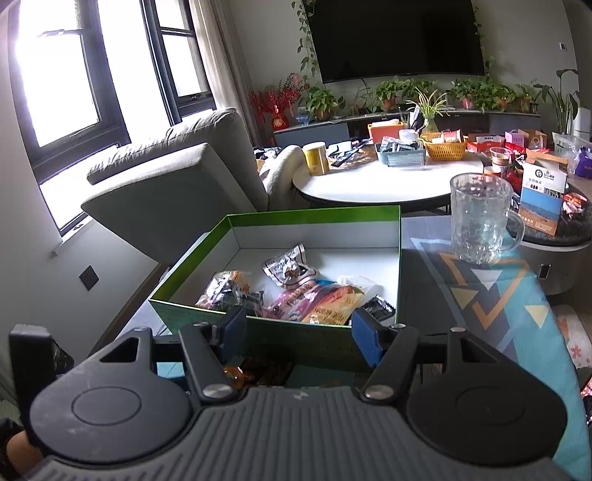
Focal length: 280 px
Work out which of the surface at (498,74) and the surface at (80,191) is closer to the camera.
The closer one is the surface at (80,191).
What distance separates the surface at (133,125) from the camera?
Depth: 1.40 m.
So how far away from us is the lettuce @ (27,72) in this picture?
I don't see any lettuce in this image.
